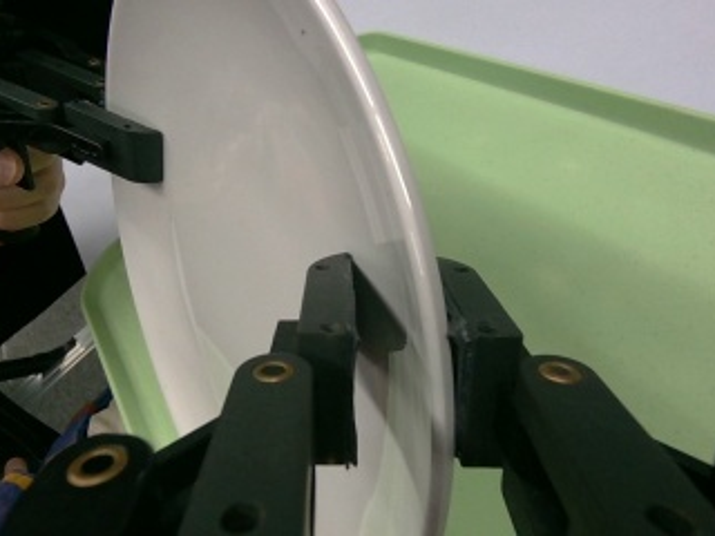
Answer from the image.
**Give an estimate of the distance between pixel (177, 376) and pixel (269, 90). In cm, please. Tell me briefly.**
Somewhere around 14.8 centimeters.

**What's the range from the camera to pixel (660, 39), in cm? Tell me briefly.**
24.4 centimeters, roughly.

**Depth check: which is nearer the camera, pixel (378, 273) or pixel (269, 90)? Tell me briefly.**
Pixel (378, 273) is nearer.

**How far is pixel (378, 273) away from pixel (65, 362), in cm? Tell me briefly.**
161.6 centimeters or so.

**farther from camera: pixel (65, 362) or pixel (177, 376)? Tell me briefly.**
pixel (65, 362)

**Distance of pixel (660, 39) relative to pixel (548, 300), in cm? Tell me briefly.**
The distance is about 15.8 centimeters.

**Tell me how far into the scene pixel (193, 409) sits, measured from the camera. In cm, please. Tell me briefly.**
I'd estimate 21.4 centimeters.

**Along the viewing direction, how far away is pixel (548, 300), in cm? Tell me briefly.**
18.9 centimeters.

